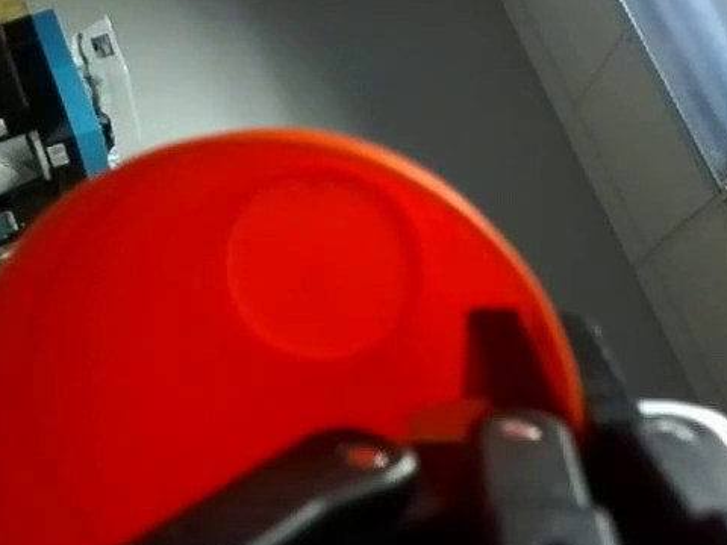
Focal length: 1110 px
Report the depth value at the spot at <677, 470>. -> About 12.1 centimetres.
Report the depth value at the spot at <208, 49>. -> About 459.0 centimetres.
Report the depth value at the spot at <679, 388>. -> About 459.4 centimetres.
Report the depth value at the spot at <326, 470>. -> About 11.6 centimetres.
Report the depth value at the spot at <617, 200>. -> About 456.3 centimetres.
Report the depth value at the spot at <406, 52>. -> About 474.4 centimetres.
